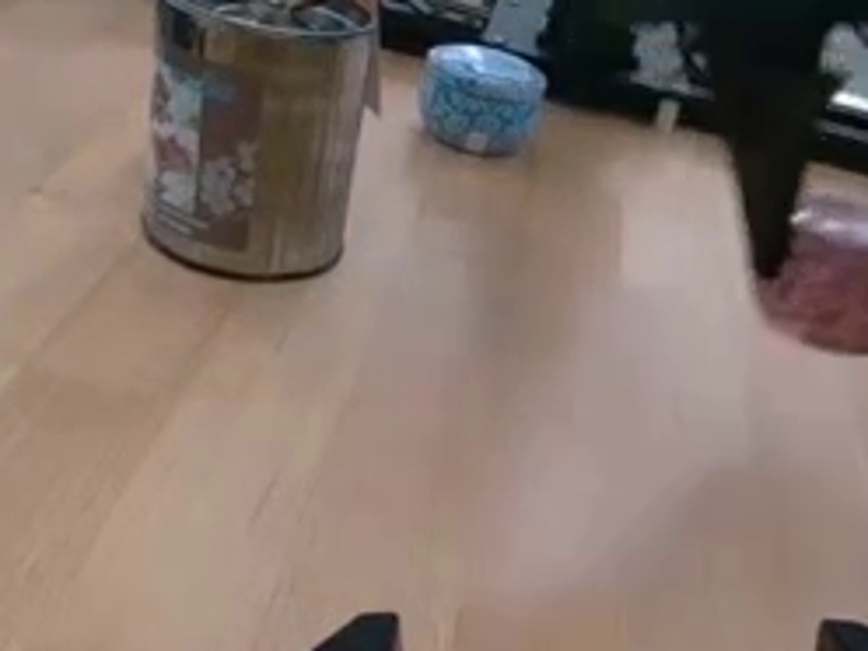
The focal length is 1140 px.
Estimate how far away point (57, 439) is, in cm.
31.9
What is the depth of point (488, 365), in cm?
40.8
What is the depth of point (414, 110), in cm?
60.9
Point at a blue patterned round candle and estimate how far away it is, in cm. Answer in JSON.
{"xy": [484, 85], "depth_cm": 55.3}
